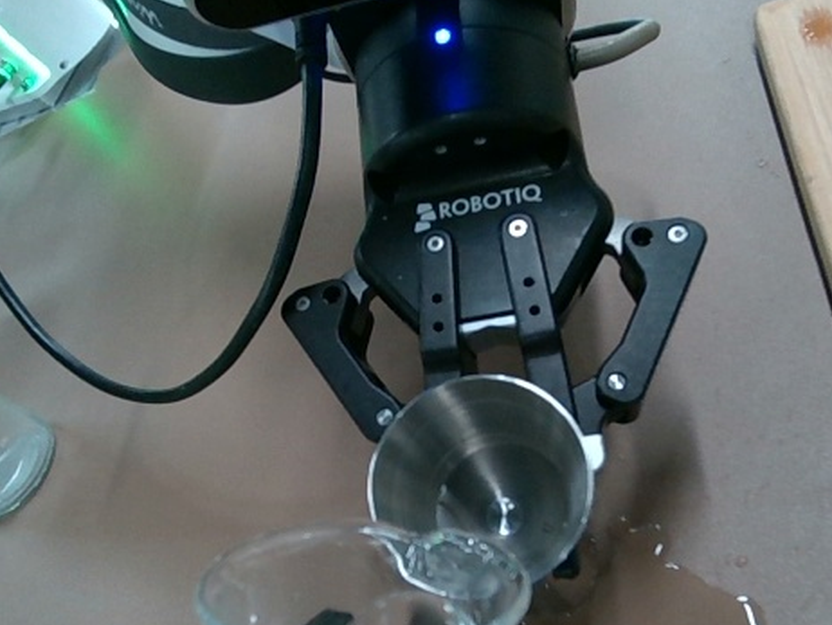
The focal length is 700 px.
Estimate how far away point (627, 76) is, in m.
0.393
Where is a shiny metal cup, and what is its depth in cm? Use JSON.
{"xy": [485, 454], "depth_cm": 17.8}
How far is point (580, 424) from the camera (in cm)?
19.8
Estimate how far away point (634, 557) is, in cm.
25.5
